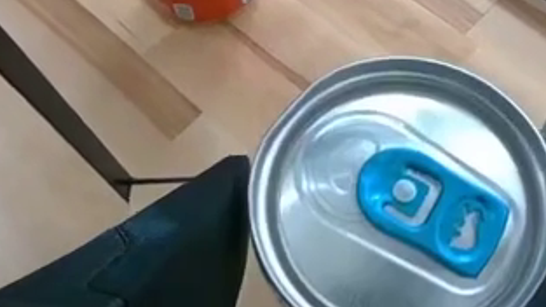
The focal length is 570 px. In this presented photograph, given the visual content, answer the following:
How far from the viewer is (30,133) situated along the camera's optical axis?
319mm

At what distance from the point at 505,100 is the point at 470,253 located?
0.028m

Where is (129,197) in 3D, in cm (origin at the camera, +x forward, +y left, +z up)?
(25.1, 5.8, -1.8)

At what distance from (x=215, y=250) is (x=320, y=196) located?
0.76 inches

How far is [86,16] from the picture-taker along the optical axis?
34.8cm

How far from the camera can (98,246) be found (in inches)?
2.96

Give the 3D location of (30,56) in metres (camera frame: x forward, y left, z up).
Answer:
(0.341, 0.136, 0.056)

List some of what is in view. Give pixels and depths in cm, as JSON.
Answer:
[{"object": "silver-topped can", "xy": [403, 208], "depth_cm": 9.2}]

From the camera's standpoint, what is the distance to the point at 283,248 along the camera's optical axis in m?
0.093

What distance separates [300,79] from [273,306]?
0.436 ft

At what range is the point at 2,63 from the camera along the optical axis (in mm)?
160

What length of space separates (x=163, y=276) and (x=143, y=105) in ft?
0.838

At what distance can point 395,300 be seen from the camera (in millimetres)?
88

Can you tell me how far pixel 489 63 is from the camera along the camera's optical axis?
300 millimetres

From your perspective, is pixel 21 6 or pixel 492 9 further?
pixel 21 6

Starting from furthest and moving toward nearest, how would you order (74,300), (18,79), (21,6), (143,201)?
(21,6) > (143,201) > (18,79) > (74,300)

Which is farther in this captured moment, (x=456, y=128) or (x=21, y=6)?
(x=21, y=6)

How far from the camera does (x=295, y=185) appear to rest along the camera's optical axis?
0.097 meters
